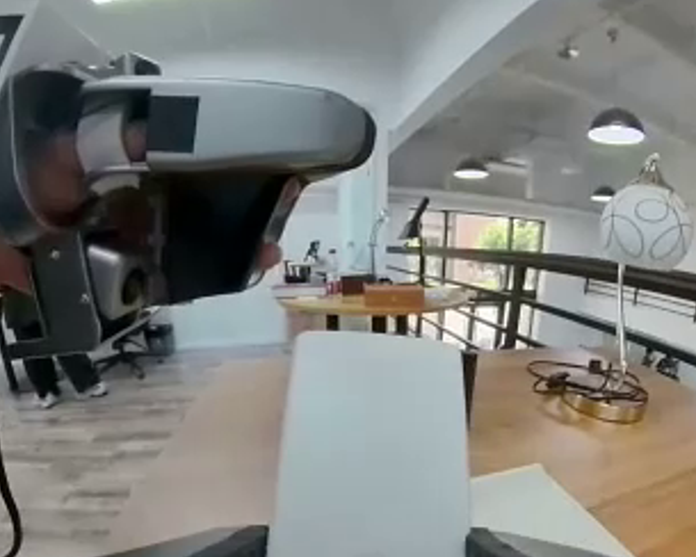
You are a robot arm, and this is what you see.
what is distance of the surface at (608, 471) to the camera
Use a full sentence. The camera depth at the surface at (608, 471) is 32.1cm.
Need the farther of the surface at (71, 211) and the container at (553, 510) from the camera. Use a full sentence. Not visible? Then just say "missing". Depth comparison of the surface at (71, 211) and the container at (553, 510): the farther is the container at (553, 510).
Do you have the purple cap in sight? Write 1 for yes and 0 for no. 0
